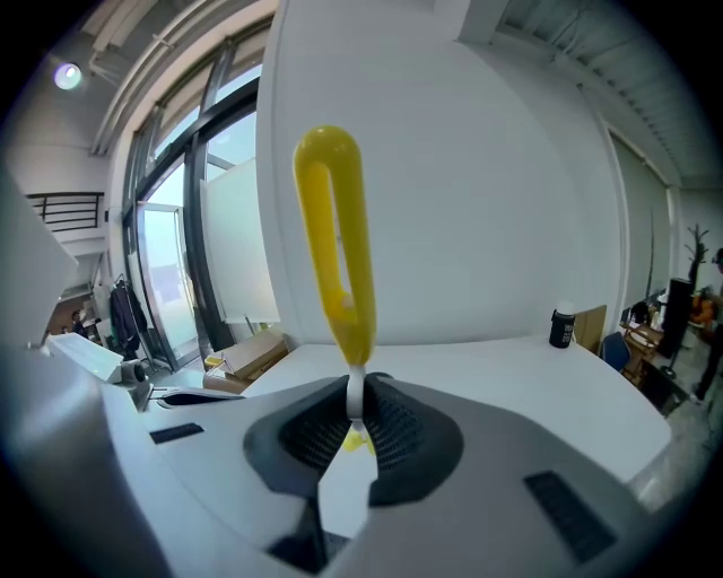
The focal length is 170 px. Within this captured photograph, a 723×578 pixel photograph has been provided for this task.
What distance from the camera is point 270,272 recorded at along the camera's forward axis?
0.705 m

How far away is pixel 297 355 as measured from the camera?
67.7cm

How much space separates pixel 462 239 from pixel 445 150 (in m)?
0.356

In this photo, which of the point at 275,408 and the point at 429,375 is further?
the point at 429,375

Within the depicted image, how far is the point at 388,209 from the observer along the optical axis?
1.954 ft

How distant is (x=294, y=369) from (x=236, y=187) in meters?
1.297

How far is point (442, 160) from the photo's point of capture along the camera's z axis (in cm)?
51.3

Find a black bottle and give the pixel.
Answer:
(560, 329)

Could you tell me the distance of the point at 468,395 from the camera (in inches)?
13.48

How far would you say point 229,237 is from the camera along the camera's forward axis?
3.510 ft

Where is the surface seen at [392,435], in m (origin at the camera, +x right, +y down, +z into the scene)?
(0.016, 0.074, 0.072)

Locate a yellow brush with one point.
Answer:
(336, 242)

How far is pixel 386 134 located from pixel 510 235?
0.622m

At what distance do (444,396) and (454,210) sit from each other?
0.668 m

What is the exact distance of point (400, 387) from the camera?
88 mm

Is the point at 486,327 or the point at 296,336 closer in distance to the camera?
the point at 486,327

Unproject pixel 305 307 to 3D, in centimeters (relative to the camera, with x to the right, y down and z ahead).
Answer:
(-24.6, 7.0, 73.7)

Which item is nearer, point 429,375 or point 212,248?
point 429,375

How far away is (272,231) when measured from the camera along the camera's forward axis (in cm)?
66.5
